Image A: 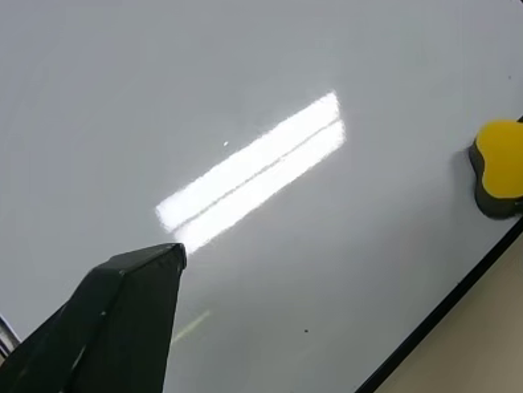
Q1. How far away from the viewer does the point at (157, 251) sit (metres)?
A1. 0.098 m

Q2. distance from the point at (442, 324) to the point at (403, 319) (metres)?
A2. 0.023 m

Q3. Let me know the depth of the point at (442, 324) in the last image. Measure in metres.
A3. 0.193 m

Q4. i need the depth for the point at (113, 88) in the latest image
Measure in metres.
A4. 0.180 m

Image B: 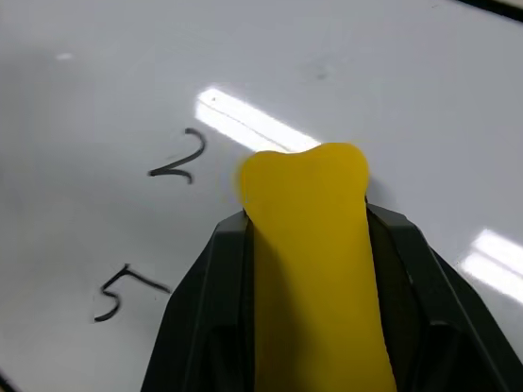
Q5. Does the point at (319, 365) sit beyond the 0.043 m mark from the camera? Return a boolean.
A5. true

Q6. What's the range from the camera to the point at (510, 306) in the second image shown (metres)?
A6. 0.103 m

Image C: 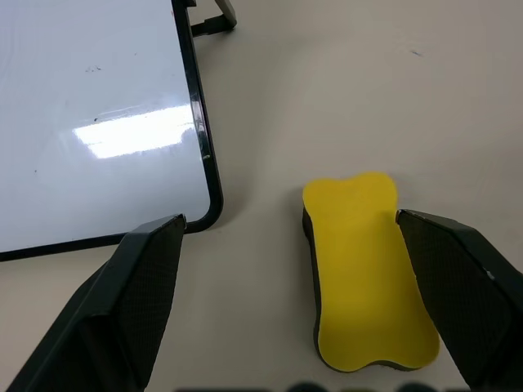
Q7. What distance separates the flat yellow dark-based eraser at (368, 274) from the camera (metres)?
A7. 0.101 m

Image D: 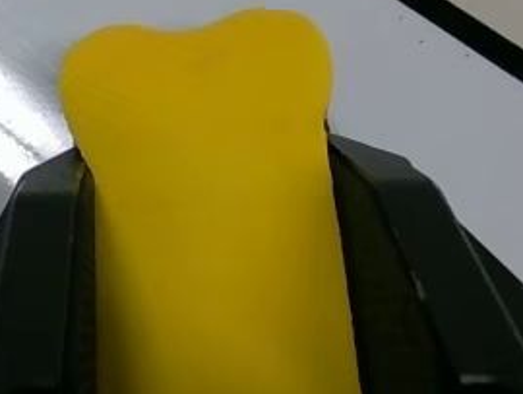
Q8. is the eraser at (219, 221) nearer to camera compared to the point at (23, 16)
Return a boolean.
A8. true

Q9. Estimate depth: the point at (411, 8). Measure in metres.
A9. 0.123 m

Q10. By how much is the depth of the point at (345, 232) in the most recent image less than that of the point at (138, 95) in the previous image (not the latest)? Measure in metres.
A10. 0.029 m

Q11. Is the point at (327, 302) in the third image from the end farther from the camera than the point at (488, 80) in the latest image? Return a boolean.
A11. false

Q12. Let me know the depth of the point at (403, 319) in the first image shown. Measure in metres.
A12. 0.180 m

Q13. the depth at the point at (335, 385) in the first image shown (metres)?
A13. 0.164 m

